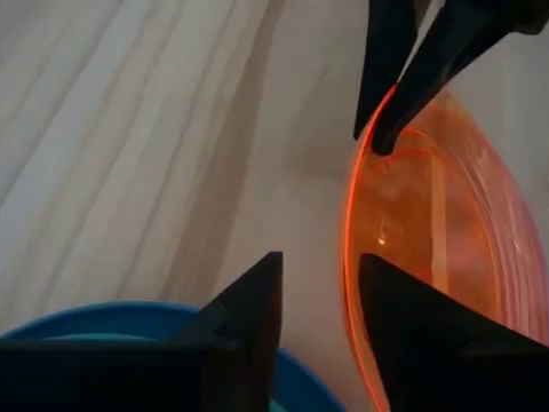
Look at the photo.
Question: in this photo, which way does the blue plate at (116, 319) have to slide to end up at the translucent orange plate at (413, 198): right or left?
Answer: right

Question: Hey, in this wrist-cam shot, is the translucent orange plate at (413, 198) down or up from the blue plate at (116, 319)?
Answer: up

